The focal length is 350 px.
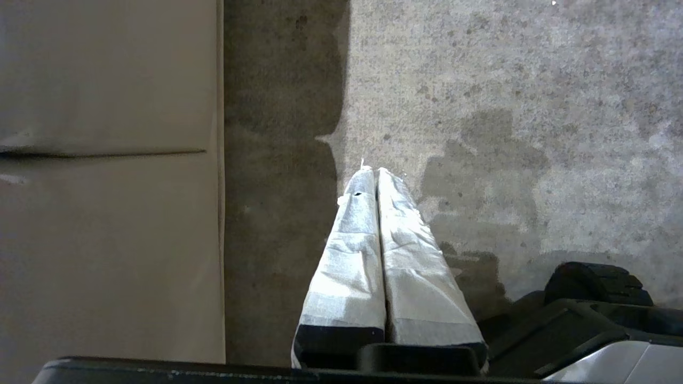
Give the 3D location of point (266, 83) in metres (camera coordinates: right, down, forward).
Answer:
(-0.111, -0.170, 0.508)

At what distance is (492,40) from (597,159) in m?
0.23

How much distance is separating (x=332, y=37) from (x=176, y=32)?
0.950ft

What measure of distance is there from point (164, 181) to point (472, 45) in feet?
1.45

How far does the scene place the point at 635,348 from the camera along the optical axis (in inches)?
11.17

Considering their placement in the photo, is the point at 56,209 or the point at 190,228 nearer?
the point at 56,209

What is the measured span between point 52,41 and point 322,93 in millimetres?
386

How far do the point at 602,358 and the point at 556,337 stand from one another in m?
0.04

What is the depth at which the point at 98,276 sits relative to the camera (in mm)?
189

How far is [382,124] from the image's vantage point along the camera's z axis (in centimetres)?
51.1

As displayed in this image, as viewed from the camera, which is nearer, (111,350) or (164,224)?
(111,350)

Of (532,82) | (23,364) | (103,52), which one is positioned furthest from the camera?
(532,82)

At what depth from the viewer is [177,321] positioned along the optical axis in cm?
27.8

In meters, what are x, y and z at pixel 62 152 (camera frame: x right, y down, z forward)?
(-0.136, -0.023, 0.167)

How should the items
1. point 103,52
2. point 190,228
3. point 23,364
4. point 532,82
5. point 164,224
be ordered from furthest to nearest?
point 532,82
point 190,228
point 164,224
point 103,52
point 23,364

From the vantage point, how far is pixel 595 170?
505mm

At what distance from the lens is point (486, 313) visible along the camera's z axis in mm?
547

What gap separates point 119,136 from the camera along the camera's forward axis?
0.20 meters

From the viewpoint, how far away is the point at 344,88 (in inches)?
19.90

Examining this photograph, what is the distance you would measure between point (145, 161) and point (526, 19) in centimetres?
51.4

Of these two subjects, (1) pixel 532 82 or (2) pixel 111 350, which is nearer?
(2) pixel 111 350

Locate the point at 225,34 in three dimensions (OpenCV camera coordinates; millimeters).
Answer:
(-168, -239, 500)

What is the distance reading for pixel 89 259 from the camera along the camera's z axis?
0.601 ft
